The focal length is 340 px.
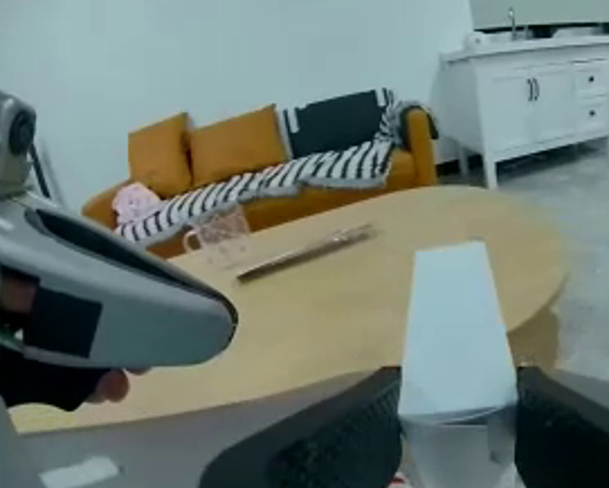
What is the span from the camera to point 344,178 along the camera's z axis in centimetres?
149.5

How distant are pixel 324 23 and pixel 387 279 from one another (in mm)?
1929

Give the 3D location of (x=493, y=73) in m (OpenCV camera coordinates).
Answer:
(0.891, -0.882, 1.414)

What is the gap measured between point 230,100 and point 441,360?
2217 mm

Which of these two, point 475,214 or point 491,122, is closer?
point 475,214

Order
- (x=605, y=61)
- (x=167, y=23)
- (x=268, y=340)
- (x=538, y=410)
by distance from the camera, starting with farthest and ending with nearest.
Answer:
(x=167, y=23) → (x=605, y=61) → (x=268, y=340) → (x=538, y=410)

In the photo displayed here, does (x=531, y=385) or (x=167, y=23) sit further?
(x=167, y=23)

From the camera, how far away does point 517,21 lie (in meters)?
1.778

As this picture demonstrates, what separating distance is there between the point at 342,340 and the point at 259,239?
0.390m

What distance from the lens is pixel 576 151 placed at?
176.1 cm

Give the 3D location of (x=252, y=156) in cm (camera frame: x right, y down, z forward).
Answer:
(-28.8, -45.8, 190.8)

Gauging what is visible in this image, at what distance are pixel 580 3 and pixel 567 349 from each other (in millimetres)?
2709

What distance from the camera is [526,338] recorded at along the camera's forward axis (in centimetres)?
29.5

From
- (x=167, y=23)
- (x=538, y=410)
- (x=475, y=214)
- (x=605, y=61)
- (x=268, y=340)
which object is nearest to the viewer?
(x=538, y=410)

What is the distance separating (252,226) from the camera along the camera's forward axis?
5.356 ft

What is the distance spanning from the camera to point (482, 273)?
4.61 inches

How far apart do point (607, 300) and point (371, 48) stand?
6.076ft

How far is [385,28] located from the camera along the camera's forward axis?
1801 mm

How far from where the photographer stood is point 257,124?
194.2cm

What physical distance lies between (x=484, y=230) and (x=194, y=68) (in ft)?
6.858

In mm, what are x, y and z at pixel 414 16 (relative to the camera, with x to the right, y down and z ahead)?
(556, -1375, 1747)

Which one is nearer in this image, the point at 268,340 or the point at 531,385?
the point at 531,385

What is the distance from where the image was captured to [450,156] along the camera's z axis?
2.100 meters
